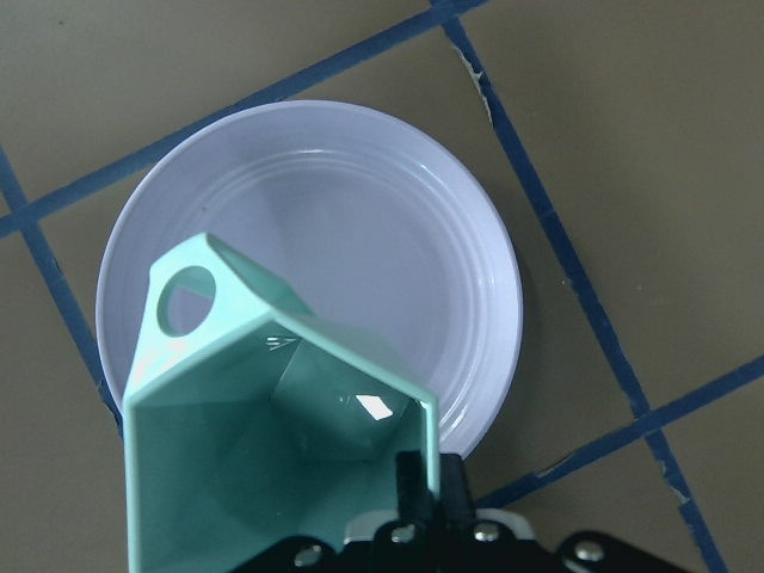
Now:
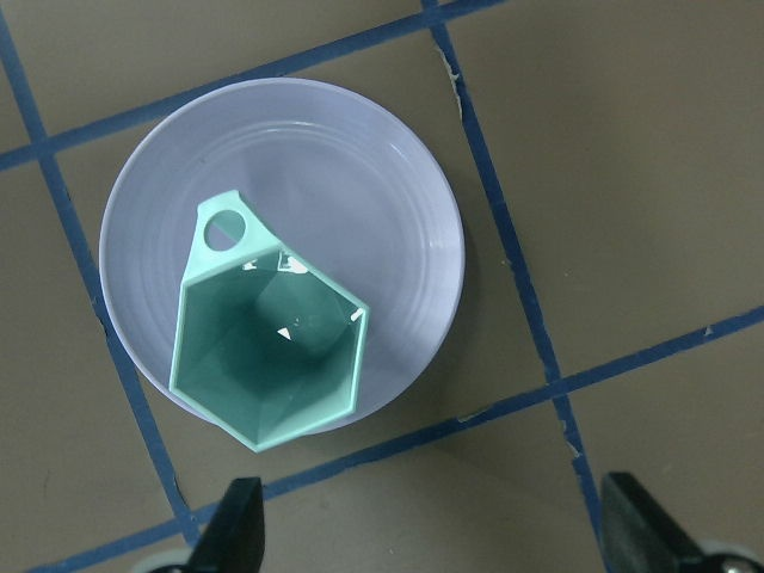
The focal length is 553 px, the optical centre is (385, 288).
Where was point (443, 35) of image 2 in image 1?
[458, 31]
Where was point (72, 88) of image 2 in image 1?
[50, 147]
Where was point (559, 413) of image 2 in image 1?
[655, 453]
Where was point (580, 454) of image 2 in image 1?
[688, 499]
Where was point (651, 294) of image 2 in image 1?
[745, 297]
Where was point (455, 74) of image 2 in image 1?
[477, 72]
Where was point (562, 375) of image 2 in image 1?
[652, 407]
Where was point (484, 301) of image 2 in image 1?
[547, 330]
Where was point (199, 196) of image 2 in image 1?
hidden
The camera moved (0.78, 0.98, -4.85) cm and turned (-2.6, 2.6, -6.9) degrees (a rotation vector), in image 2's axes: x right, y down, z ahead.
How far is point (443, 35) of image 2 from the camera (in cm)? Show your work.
Match in image 1: (458, 31)
Lens distortion: small
Without the rotation = (458, 31) rotated by (2.6, -2.6, 6.9) degrees = (466, 11)
Disparity in y = 11 - 35 = -24 px
Pixels from centre = 11 - 288 = -277 px
Depth = (focal length * move down - pixels from centre * move ahead) / disparity = (553 * 0.98 - (-277) * (-4.85)) / (-24) = (541.94 - 1343.45) / (-24) = -801.51 / (-24) = 33.4 cm
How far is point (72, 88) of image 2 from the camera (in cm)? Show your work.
Match in image 1: (50, 147)
Lens distortion: small
Without the rotation = (50, 147) rotated by (2.6, -2.6, 6.9) degrees = (32, 73)
Disparity in x = 32 - 72 = -40 px
Pixels from centre = 32 - 385 = -353 px
Depth = (focal length * move right - pixels from centre * move ahead) / disparity = (553 * 0.78 - (-353) * (-4.85)) / (-40) = (431.34 - 1712.05) / (-40) = -1280.71 / (-40) = 32.0 cm
